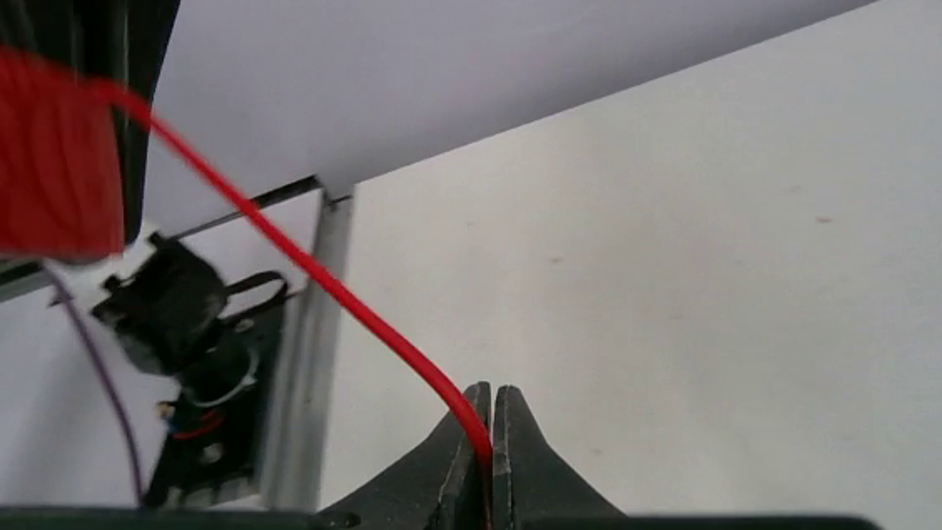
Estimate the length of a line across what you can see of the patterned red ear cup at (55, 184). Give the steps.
Physical size ≈ 3.8 cm
Opposite edges: (55, 66), (55, 256)
Size in pixels = 256 - 66 = 190 px
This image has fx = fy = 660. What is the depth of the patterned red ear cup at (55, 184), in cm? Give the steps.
Depth = focal length × physical size / size in pixels = 660 × 3.8 / 190 = 13.2 cm
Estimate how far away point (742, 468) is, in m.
0.39
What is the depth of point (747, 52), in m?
0.71
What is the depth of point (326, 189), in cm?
81.2
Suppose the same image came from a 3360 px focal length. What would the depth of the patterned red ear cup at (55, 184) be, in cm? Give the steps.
Depth = focal length × physical size / size in pixels = 3360 × 3.8 / 190 = 67.2 cm
